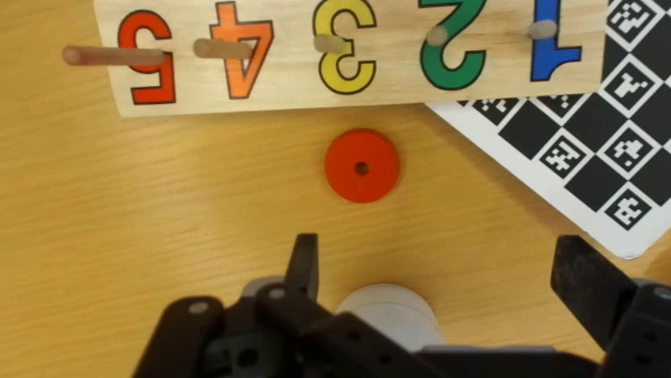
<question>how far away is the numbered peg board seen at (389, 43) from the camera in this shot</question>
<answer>7.2 inches</answer>
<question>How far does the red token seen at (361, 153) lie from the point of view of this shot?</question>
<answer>8.3 inches</answer>
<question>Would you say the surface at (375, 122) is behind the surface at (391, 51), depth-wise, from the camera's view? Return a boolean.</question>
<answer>True</answer>
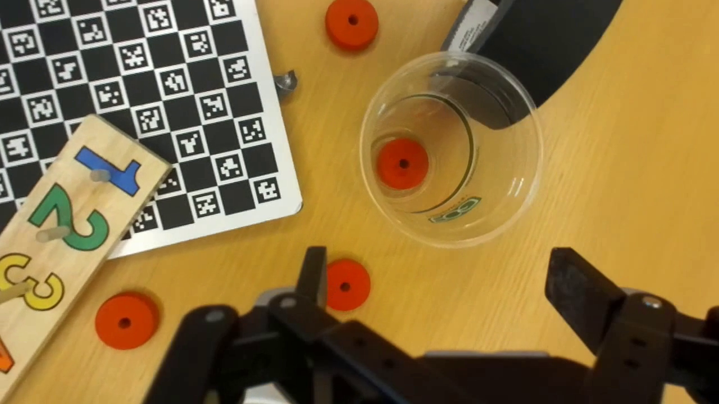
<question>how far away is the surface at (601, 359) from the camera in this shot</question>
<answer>3.4 inches</answer>
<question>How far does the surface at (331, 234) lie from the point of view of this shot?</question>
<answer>11.7 inches</answer>
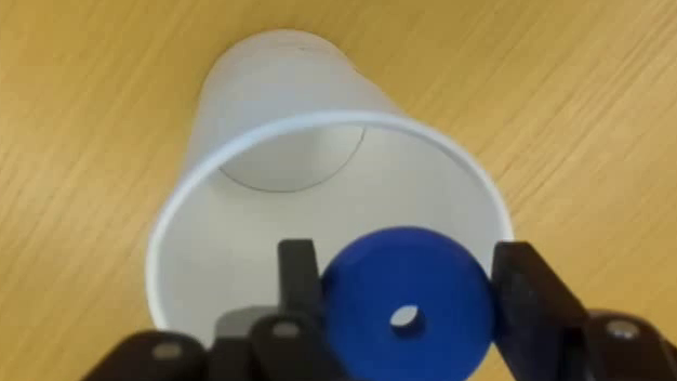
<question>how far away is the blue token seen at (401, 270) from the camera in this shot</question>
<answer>6.5 inches</answer>
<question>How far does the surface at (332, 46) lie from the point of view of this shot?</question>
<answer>10.7 inches</answer>
